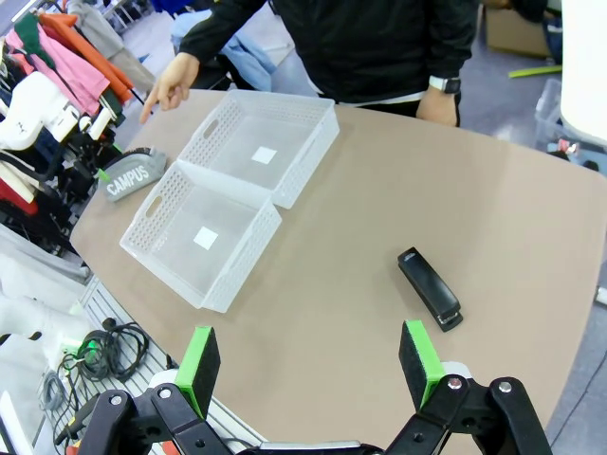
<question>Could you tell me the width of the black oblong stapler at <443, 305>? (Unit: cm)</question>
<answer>around 3.4 cm</answer>
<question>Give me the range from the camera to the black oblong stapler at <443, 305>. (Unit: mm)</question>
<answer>around 382 mm</answer>
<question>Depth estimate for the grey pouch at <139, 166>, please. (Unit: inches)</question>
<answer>around 30.8 in</answer>
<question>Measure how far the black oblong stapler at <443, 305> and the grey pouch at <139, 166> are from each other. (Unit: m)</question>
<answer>around 0.745 m</answer>
